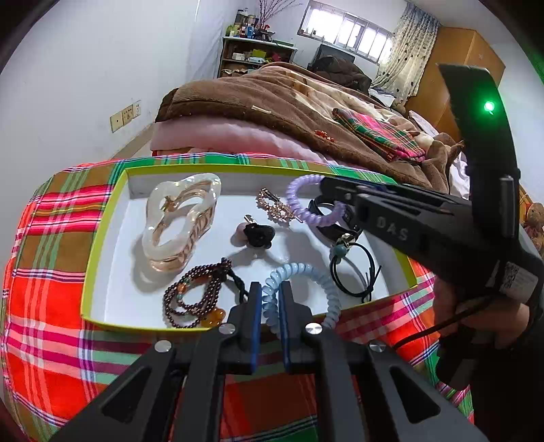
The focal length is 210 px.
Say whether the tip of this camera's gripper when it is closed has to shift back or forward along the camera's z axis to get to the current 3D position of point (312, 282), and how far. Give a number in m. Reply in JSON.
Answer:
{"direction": "forward", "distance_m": 0.047}

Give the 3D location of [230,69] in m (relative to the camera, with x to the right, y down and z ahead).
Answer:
(-0.404, -1.720, 1.654)

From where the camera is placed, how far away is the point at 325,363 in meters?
0.055

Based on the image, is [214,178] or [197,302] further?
[214,178]

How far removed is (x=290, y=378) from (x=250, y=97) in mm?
477

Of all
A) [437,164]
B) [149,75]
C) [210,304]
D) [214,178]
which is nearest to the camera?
[210,304]

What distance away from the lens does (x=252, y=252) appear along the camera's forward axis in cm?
18.2

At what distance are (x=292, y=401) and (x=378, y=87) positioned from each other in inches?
108.62

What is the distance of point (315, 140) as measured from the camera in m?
0.396

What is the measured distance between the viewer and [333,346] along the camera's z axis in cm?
6.3

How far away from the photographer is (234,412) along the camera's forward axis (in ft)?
0.333

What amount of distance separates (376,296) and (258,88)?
0.515 m

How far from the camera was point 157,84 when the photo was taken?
897mm

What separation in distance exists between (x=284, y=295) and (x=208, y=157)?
0.206 m

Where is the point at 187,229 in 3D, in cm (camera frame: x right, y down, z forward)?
(-5.8, -0.3, 14.1)

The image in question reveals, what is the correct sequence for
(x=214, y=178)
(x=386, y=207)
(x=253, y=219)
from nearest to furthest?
(x=386, y=207), (x=214, y=178), (x=253, y=219)

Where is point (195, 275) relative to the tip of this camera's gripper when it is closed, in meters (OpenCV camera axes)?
(-0.054, -0.004, 0.014)

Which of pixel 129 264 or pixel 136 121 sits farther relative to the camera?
pixel 136 121

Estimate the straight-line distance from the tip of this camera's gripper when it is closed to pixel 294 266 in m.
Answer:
0.022

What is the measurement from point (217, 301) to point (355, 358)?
10.5 cm

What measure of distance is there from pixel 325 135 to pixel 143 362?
20.93 inches

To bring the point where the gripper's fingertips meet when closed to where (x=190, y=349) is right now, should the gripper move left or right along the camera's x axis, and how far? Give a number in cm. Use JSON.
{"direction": "left", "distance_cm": 2.9}

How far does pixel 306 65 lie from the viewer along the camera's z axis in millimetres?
1741

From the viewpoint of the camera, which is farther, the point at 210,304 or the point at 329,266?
the point at 329,266

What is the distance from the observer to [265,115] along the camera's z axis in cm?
36.0

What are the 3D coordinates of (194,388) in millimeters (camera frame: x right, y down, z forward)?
(-21, 43, 44)

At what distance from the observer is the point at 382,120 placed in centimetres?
85.3
